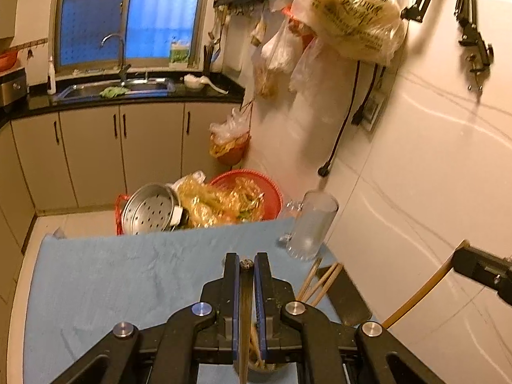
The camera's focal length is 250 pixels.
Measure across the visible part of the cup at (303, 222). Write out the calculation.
True size ≈ 16.6 cm
Endpoints: (289, 254), (319, 190)
Size in the image = sqrt((319 - 289)^2 + (254 - 190)^2) = 71 px
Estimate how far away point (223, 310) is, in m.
0.082
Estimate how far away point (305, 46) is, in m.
0.716
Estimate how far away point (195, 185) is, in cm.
88.8
